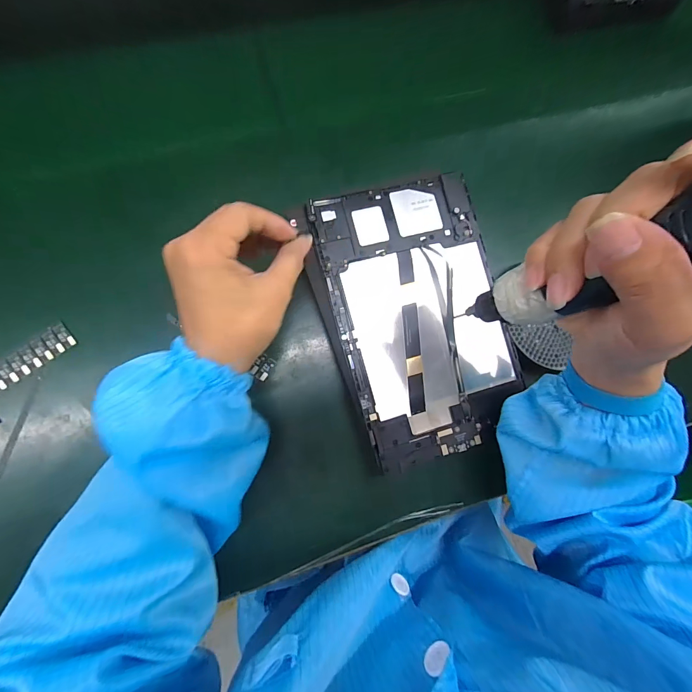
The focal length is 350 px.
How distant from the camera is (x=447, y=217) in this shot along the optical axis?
1.053ft

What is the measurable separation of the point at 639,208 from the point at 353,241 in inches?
8.09

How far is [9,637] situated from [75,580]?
0.040 meters

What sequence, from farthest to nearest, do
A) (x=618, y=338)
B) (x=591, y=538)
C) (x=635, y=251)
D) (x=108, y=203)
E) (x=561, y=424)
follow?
(x=108, y=203) > (x=591, y=538) > (x=561, y=424) > (x=618, y=338) > (x=635, y=251)

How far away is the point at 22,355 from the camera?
291mm

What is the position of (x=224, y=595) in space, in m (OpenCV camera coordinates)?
(-0.097, 0.200, 0.282)

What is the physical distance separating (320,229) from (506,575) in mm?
339

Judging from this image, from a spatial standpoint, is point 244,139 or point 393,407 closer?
point 393,407

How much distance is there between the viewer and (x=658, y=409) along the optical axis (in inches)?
8.26

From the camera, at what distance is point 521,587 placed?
289 millimetres

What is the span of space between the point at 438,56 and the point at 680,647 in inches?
20.13

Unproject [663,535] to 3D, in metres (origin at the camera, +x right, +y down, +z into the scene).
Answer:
(0.245, 0.146, 0.265)

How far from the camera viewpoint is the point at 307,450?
324 mm

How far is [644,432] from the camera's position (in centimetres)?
21.2

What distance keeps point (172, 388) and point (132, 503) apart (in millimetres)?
69

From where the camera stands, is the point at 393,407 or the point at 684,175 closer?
the point at 684,175

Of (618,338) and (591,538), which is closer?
(618,338)

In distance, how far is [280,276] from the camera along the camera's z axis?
0.769 ft

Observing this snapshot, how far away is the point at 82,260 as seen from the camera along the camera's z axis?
0.970 ft

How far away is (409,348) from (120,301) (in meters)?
0.251

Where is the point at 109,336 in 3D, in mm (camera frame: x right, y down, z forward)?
(-200, -8, 305)

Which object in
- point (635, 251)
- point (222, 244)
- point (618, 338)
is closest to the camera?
point (635, 251)

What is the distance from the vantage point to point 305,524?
315mm
